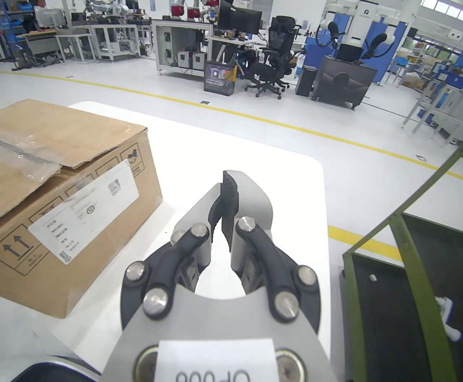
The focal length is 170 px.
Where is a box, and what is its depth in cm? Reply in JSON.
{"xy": [69, 203], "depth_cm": 18.4}
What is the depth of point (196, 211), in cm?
10.4
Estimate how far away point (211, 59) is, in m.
2.94
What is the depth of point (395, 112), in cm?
322.1
